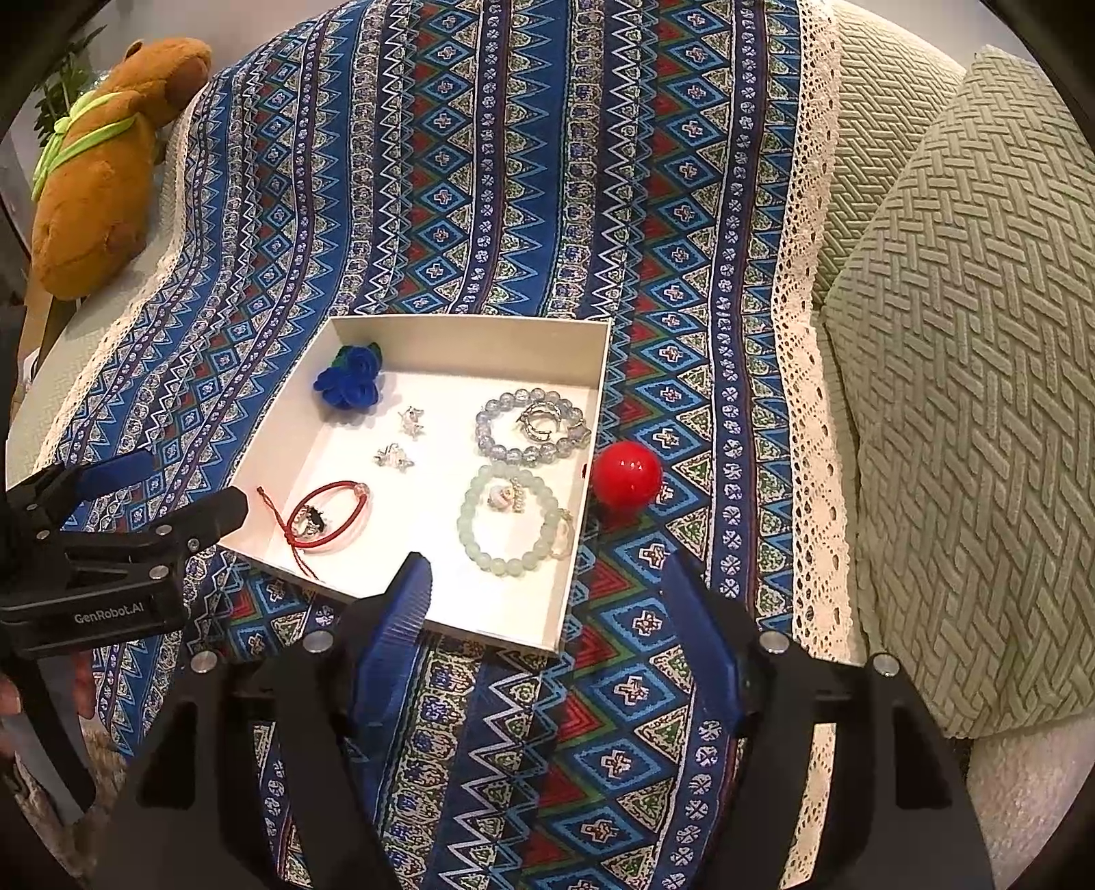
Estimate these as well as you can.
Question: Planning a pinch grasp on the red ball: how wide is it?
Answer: The red ball: about 3 centimetres.

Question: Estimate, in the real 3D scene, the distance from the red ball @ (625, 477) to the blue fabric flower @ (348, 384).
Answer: Best guess: 19 centimetres.

